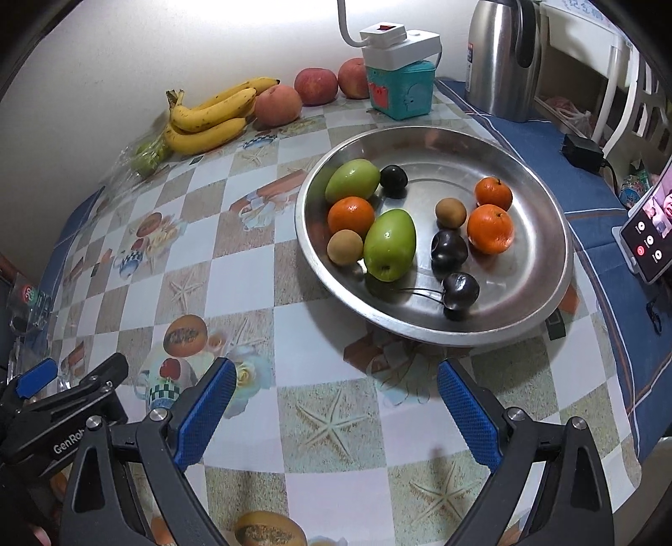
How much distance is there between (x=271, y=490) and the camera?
131 mm

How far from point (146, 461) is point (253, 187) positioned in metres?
0.278

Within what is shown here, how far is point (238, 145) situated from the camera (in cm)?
32.2

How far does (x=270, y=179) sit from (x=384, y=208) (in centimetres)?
13.5

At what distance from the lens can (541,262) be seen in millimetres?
162

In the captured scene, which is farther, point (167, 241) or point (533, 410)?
point (167, 241)

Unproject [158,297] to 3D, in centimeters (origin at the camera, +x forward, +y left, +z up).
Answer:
(22.2, 18.3, -0.9)

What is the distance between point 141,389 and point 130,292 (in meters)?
0.124

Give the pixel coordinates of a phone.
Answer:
(648, 239)

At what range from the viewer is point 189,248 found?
0.801 ft

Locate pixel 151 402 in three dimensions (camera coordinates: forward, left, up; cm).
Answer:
(16.9, 16.2, -10.1)

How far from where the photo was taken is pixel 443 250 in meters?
0.171

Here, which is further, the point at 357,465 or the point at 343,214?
the point at 343,214

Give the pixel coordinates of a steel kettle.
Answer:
[504, 59]

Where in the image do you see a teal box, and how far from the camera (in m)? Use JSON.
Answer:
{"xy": [400, 90], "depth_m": 0.250}

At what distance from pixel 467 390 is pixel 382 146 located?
0.243 m

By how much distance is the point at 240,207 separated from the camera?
10.02 inches

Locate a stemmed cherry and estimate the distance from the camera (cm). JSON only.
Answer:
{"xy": [461, 290], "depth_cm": 15.6}

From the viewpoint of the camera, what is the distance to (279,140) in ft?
1.002

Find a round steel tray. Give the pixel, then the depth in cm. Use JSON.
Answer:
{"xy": [542, 302], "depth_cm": 13.1}

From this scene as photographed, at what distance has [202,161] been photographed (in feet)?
1.059
